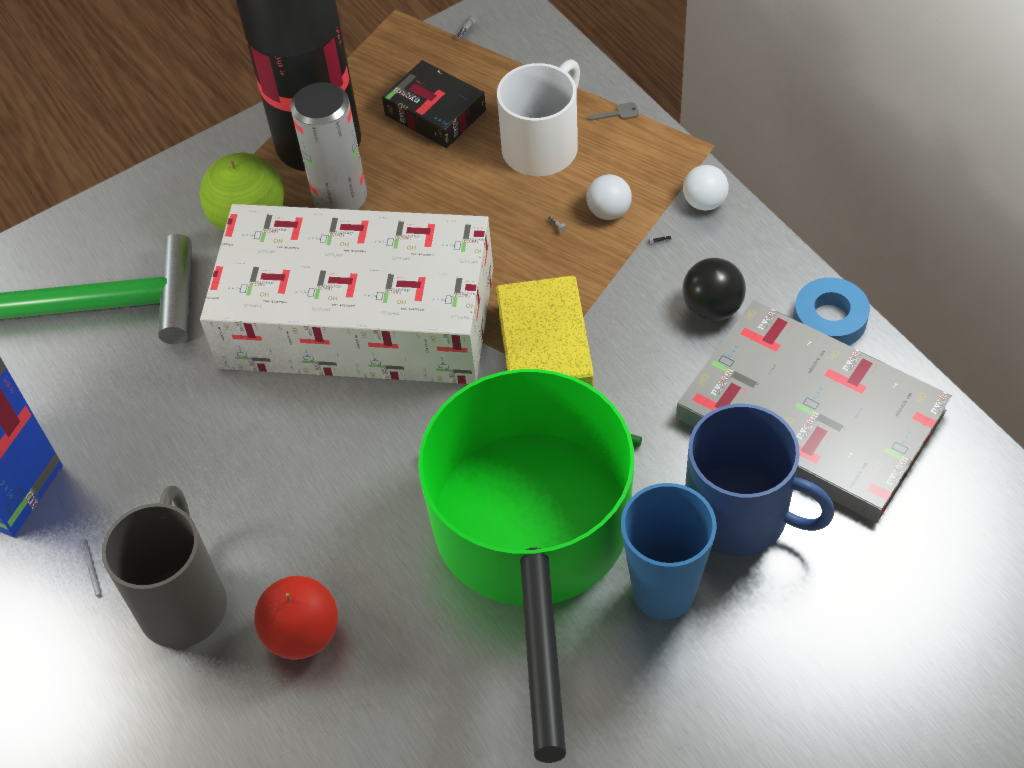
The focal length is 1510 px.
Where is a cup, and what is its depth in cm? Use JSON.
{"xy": [667, 538], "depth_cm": 119.7}
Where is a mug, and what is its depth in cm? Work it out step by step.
Position in the image: (750, 466)
Opposite edges: (723, 406), (777, 538)
Size in the image = sqrt((777 - 723)^2 + (538 - 406)^2) = 143 px
Real size: about 11.7 cm
Distance from the camera = focal length * real size / size in the image = 1510 * 11.7 / 143 = 123.5 cm
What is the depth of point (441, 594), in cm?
122.7
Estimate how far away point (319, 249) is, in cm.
134.0
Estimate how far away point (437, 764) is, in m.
1.147
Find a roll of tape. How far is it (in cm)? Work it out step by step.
Position in the image: (838, 298)
Opposite edges: (800, 290), (866, 322)
Size in the image = sqrt((866 - 800)^2 + (322 - 290)^2) = 73 px
Real size: about 6.6 cm
Distance from the camera = focal length * real size / size in the image = 1510 * 6.6 / 73 = 136.5 cm
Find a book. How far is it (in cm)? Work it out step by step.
Position in the image: (824, 403)
Opposite edges: (713, 354), (915, 460)
Size in the image = sqrt((915 - 713)^2 + (460 - 354)^2) = 228 px
Real size: about 19.4 cm
Distance from the camera = focal length * real size / size in the image = 1510 * 19.4 / 228 = 128.5 cm
